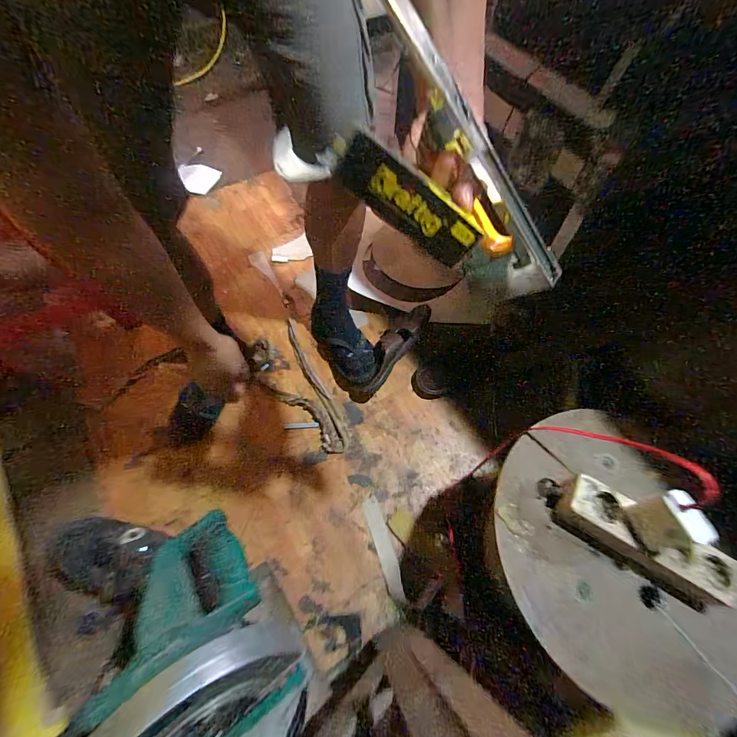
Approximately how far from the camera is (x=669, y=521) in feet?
1.537

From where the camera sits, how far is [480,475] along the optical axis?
771mm

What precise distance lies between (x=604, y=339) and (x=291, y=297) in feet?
2.351

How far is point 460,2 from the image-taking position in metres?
0.304

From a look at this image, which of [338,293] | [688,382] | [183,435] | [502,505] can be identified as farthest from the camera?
[338,293]

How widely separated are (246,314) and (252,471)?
40.0cm

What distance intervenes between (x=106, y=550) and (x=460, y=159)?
796 millimetres

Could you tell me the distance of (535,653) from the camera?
574 mm

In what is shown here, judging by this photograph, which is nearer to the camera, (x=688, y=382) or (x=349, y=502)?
(x=688, y=382)

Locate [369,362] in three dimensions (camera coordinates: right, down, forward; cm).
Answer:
(0.2, -1.3, 85.5)

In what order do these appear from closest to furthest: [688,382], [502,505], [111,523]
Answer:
[502,505], [688,382], [111,523]

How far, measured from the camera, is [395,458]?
81.0cm

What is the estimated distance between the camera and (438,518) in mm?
739

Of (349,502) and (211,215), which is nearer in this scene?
(349,502)

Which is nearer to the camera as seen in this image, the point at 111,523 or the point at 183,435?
the point at 111,523

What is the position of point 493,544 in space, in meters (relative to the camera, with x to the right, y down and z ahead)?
(0.232, 0.326, 0.688)

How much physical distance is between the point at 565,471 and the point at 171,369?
2.666ft

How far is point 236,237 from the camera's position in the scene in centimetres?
109.2

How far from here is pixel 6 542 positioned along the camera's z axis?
0.677m

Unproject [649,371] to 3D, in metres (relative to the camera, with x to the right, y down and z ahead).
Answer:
(0.473, 0.005, 0.624)

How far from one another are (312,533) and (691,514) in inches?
22.75

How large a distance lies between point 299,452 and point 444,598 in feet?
1.263

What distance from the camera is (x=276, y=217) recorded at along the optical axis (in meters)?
1.122
